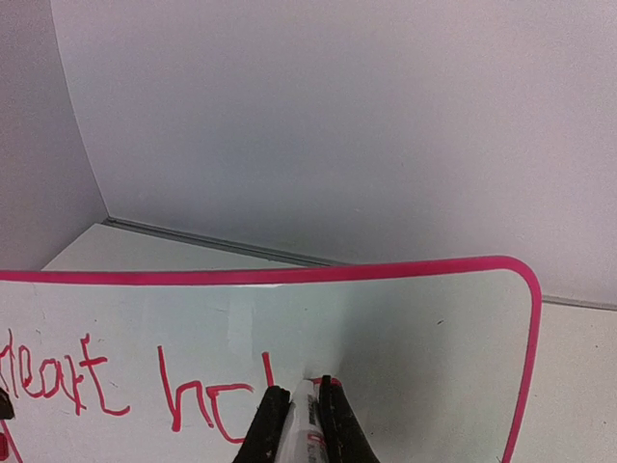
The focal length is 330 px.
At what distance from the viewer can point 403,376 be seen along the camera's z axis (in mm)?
132

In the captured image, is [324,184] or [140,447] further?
[324,184]

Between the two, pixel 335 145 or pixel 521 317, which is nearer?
pixel 521 317

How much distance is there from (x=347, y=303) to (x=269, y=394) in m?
0.056

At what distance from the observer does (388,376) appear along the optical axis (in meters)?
0.132

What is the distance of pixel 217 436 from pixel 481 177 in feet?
1.382

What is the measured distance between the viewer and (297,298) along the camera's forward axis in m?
0.131

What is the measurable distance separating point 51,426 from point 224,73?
466mm

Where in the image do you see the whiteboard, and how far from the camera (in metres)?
[415, 328], 0.130 metres

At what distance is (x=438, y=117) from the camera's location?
0.377 meters

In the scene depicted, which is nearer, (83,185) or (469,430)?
(469,430)

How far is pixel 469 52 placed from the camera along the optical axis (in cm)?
31.6

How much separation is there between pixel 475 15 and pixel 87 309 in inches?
17.40

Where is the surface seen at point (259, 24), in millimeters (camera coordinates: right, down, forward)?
(-55, -276, 382)

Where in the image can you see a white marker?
(306, 423)

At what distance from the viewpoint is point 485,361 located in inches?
5.09

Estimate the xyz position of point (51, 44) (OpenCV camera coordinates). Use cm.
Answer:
(-53.1, -39.7, 48.9)

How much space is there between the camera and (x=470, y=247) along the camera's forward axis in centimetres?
46.4

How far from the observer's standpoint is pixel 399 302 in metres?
0.129
